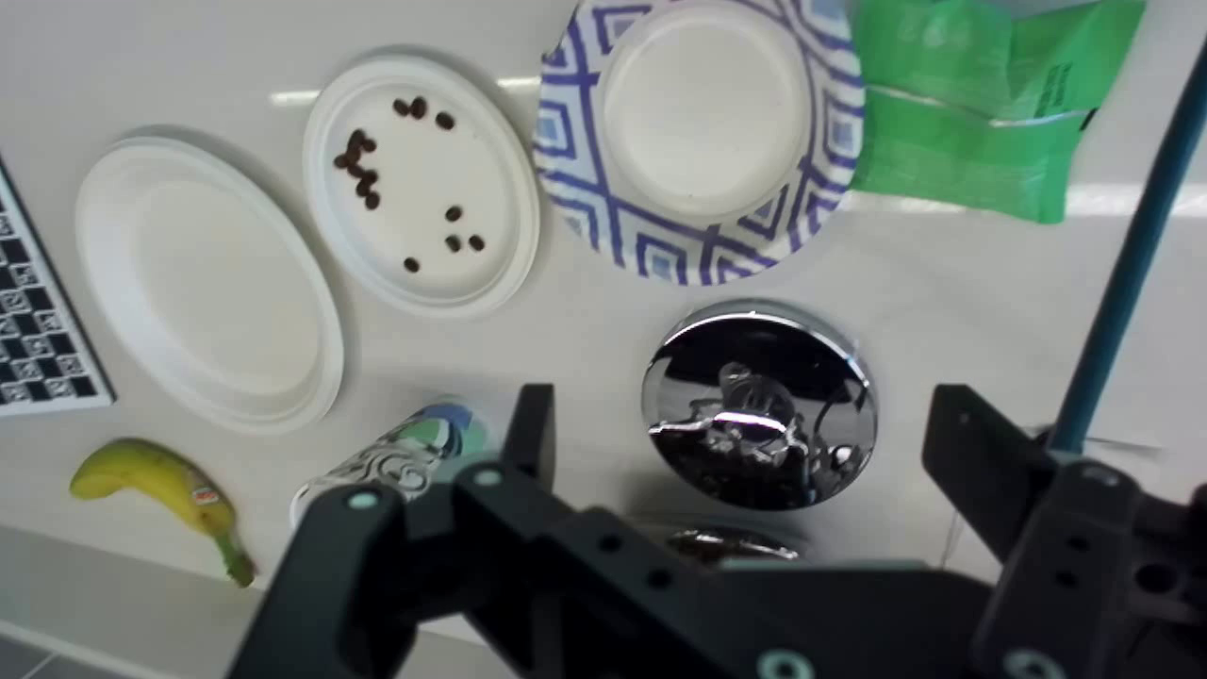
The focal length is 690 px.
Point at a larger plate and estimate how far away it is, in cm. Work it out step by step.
Position in the image: (216, 274)
Endpoints: (104, 156), (317, 419)
Apparent size = sqrt((317 - 104)^2 + (419 - 156)^2) = 338 px
Actual size ≈ 22.6 cm
Distance from the camera = focal length * actual size / apparent size = 690 * 22.6 / 338 = 46.1 cm
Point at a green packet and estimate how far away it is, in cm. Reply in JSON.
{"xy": [999, 105], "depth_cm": 26.8}
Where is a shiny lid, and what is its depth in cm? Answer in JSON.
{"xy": [758, 414], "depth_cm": 37.7}
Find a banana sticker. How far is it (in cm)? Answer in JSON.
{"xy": [205, 495], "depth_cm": 58.5}
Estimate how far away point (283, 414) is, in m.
0.513
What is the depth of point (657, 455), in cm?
43.0
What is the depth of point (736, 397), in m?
0.378
